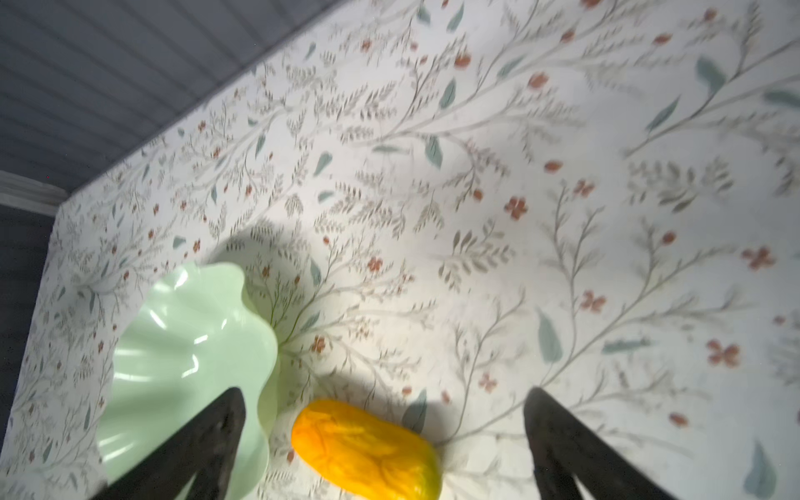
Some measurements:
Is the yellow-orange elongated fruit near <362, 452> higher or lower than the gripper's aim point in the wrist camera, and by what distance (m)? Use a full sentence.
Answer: According to the wrist camera, the yellow-orange elongated fruit near <362, 452> sits relative to the claw's center line at 0.119m down.
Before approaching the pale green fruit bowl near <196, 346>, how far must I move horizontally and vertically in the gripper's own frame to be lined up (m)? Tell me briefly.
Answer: Move 0.210m left and 0.151m down.
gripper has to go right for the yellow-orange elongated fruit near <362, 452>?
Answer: no
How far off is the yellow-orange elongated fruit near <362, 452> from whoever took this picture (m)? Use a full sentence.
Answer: The yellow-orange elongated fruit near <362, 452> lies at roughly 0.193m from the camera.
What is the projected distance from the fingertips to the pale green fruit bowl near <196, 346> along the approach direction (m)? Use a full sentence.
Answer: To be level with the pale green fruit bowl near <196, 346>, the gripper must still advance 0.174m.
